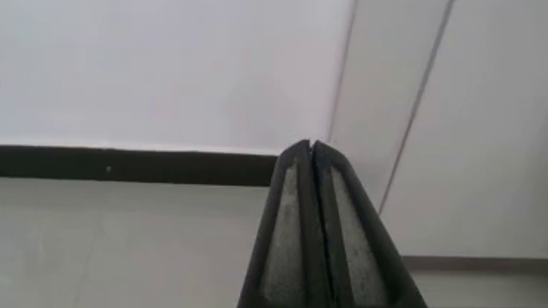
<question>Estimate the distance from the camera to point [479, 74]. Measure in cm. No need to be exact. Number only.</question>
<answer>37</answer>
<question>What's the straight distance from point [349, 126] over to point [466, 136] in cm? No need to be exact. Number only.</question>
<answer>18</answer>
<question>Give me the range from the camera to point [469, 296]. Measure in cm. No need to be exact. Number only.</question>
<answer>60</answer>
<question>What's the depth to point [466, 136] in cm? No need to be exact. Number only.</question>
<answer>40</answer>
